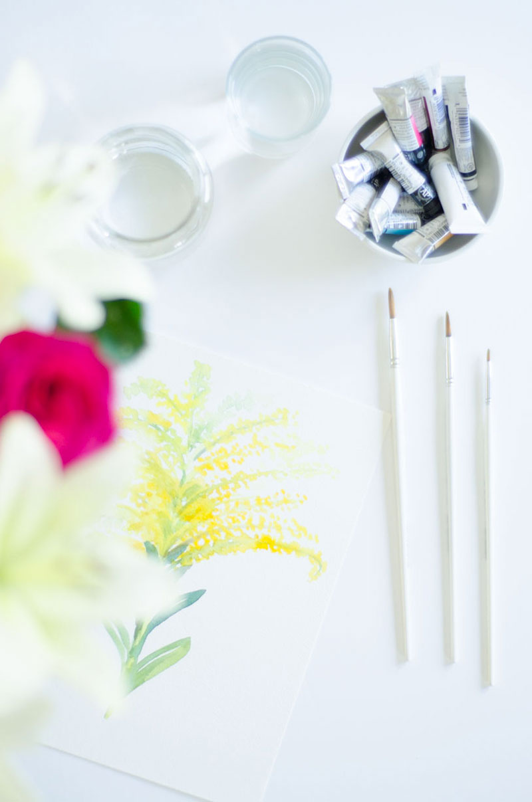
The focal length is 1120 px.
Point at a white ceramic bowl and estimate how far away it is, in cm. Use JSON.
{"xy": [479, 195], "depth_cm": 58.4}
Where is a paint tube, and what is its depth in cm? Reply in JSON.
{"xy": [461, 127], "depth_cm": 56.6}
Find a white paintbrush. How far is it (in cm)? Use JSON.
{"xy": [400, 485], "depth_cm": 60.7}
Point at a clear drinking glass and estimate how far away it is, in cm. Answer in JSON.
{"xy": [153, 193], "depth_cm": 59.5}
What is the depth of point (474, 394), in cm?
62.0
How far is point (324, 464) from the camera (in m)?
0.609
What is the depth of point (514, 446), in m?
0.620
